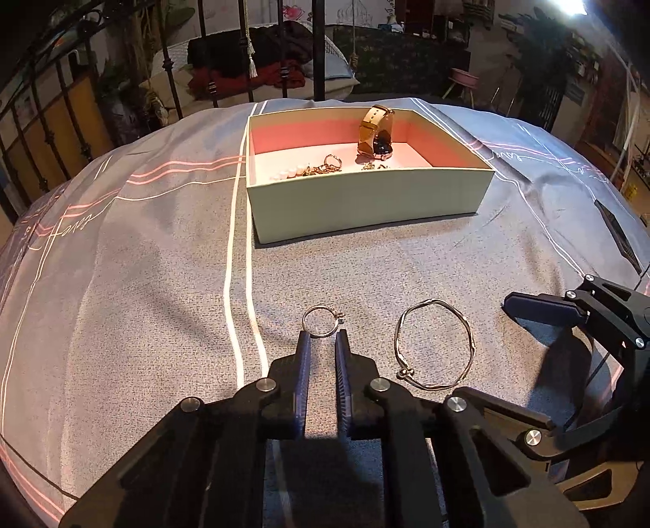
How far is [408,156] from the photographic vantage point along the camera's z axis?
0.848 ft

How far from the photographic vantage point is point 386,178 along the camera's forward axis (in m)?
0.149

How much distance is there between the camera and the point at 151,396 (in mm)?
97

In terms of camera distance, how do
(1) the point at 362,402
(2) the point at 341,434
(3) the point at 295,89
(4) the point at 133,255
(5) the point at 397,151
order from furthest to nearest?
(3) the point at 295,89
(5) the point at 397,151
(4) the point at 133,255
(2) the point at 341,434
(1) the point at 362,402

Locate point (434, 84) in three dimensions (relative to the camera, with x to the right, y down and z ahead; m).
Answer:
(1.206, -2.095, 1.968)

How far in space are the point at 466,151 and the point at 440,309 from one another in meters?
0.159

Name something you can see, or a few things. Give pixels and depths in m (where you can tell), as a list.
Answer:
- grey striped bedspread (142, 284): 0.138 m
- tiny setting (320, 321): 0.132 m
- tan-strapped watch (376, 130)
- pale green pink-lined box (366, 203): 0.163 m

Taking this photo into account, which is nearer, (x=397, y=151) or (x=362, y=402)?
(x=362, y=402)

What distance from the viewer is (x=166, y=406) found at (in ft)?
0.312

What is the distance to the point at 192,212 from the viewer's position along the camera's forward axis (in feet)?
0.623

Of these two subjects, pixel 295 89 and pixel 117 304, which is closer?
pixel 117 304

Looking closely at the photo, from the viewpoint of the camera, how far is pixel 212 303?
0.134 m

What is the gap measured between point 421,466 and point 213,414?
62mm

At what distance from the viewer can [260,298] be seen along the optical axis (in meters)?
0.140

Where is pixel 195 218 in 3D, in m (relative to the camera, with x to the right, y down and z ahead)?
(-0.108, -0.046, 0.184)

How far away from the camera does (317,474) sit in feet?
0.270

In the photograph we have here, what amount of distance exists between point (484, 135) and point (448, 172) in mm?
283
